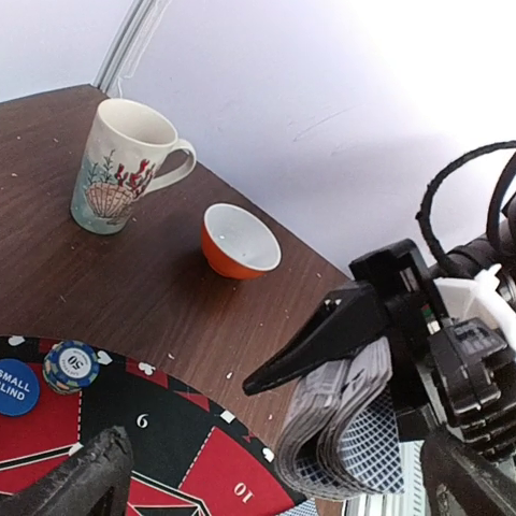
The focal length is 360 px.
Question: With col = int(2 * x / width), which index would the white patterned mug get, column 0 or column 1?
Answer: column 0

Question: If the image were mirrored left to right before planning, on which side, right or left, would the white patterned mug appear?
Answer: right

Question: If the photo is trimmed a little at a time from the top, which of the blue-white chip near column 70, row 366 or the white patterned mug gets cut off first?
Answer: the white patterned mug

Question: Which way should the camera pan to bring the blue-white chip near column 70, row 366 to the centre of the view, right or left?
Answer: left

